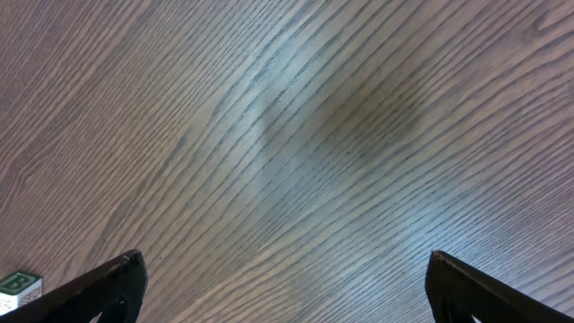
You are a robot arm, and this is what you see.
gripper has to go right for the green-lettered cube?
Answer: No.
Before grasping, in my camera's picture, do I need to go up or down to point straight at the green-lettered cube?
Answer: It has to go down to point at the green-lettered cube.
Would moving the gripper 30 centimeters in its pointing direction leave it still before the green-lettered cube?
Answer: No.
